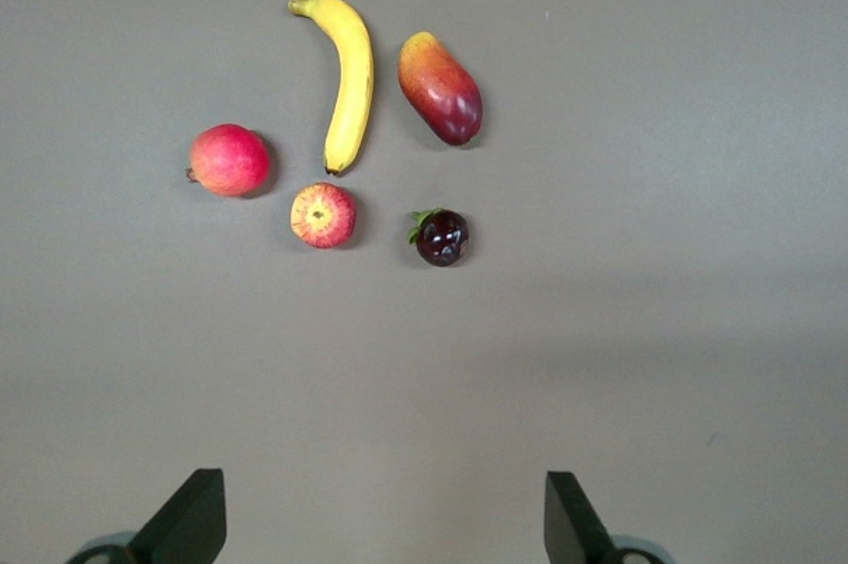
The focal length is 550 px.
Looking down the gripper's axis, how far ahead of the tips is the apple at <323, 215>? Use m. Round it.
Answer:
0.41
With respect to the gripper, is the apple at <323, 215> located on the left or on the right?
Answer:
left
